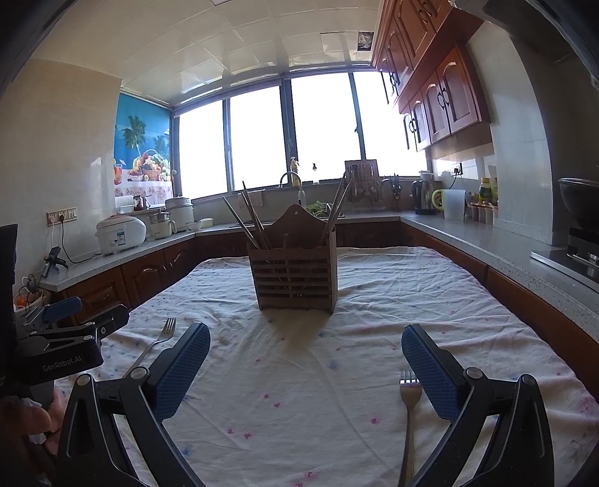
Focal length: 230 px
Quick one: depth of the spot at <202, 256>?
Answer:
1.600 m.
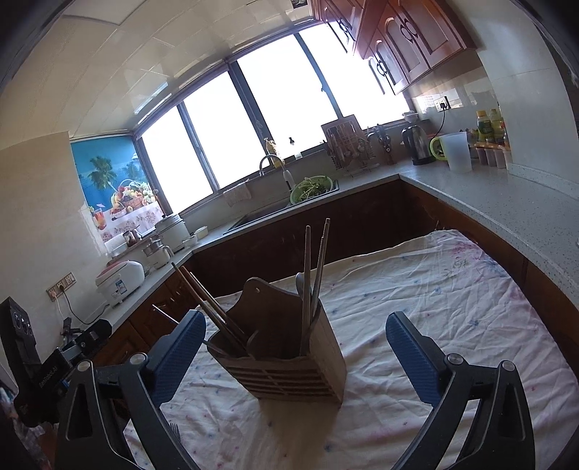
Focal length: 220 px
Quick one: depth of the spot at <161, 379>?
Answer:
0.061 m.
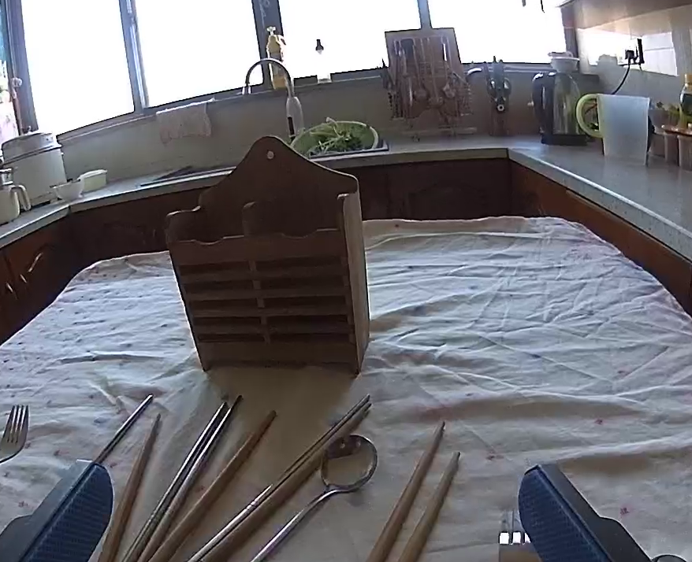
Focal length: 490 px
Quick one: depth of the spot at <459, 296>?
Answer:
0.489 m.
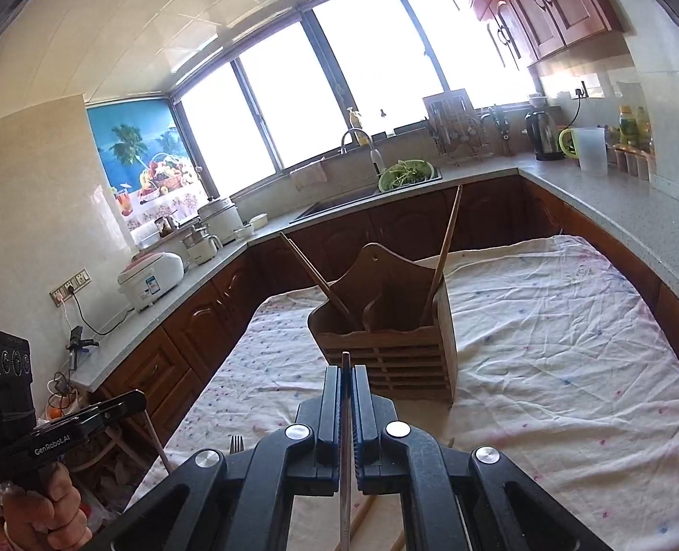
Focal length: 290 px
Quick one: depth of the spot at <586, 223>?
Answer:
0.522 m.
